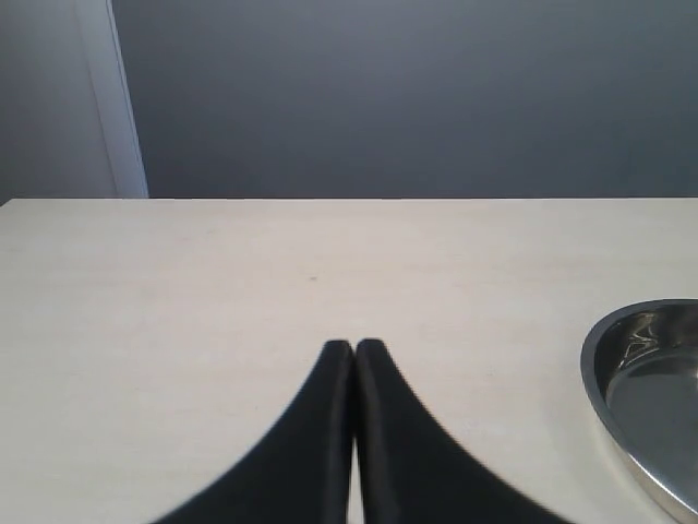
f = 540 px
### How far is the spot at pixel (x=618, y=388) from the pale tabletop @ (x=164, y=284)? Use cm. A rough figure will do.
40cm

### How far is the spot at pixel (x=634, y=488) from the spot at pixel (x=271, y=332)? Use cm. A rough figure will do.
28cm

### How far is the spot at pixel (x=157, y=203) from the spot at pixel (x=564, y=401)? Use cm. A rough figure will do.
52cm

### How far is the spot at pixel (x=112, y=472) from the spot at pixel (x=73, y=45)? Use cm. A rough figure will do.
71cm

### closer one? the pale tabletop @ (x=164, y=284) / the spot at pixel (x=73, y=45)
the pale tabletop @ (x=164, y=284)

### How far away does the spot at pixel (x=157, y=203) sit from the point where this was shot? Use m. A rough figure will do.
0.69m

